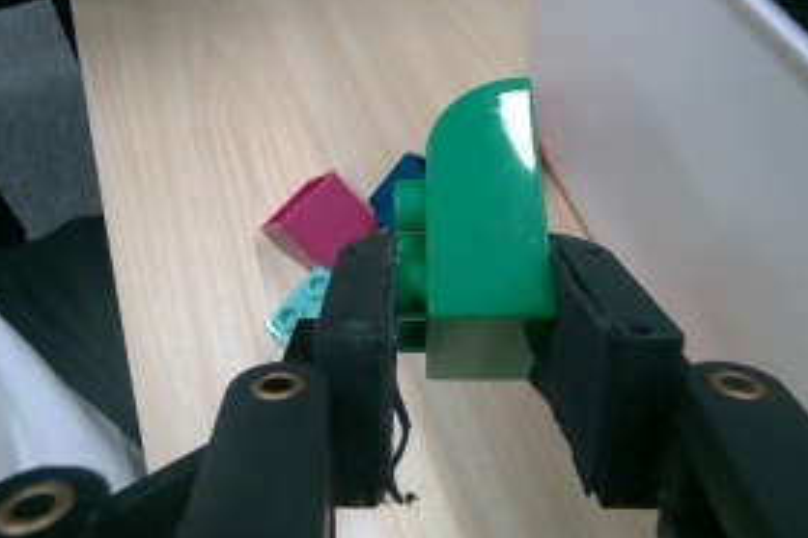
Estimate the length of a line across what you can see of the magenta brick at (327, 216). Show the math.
True size ≈ 3.4 cm
Opposite edges: (290, 254), (352, 193)
Size in pixels = √((352 − 290)² + (254 − 193)²) = 87 px
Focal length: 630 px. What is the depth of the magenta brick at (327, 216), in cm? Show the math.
Distance = focal length × true size ÷ size in pixels = 630 × 3.4 ÷ 87 = 24.6 cm
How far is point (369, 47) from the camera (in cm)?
33.0
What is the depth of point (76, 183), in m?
1.101
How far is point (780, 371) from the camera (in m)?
0.157
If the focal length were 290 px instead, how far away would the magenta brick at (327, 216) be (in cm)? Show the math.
Distance = focal length × true size ÷ size in pixels = 290 × 3.4 ÷ 87 = 11.3 cm
